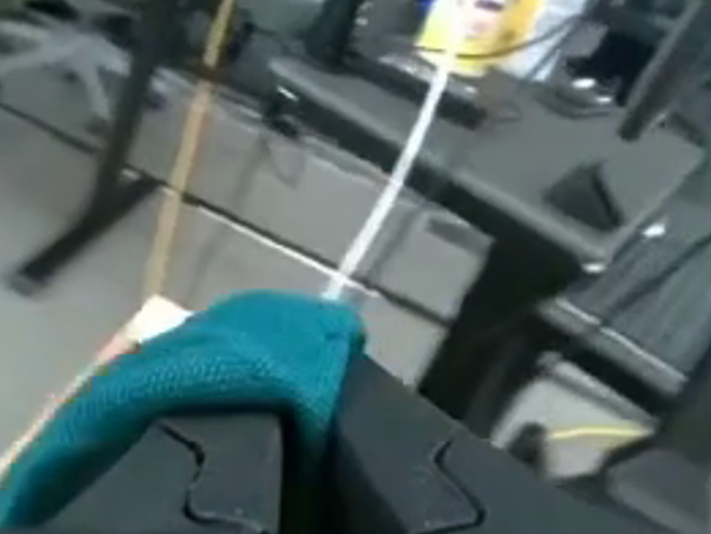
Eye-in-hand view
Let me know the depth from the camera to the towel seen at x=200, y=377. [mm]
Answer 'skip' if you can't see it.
approx. 79 millimetres
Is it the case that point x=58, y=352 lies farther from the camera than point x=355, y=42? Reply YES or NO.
YES
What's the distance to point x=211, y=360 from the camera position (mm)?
approx. 80 millimetres
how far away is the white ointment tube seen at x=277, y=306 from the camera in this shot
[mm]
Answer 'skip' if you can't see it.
skip
